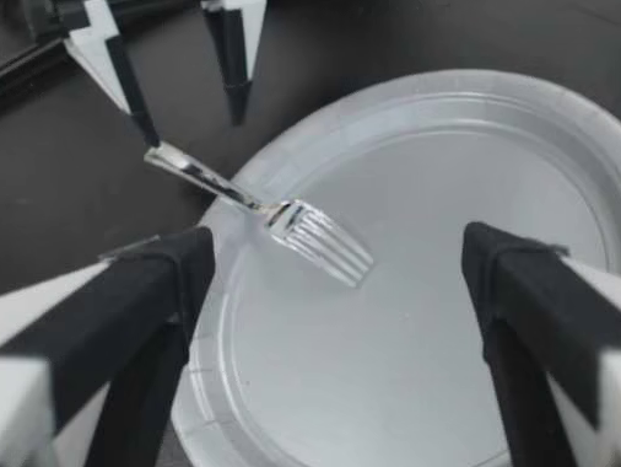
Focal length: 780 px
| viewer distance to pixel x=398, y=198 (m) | 0.415 |
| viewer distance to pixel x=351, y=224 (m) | 0.420 |
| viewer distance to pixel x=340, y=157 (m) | 0.451 |
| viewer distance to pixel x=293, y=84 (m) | 0.511 |
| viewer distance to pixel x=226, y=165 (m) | 0.495 |
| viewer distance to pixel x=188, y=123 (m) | 0.538 |
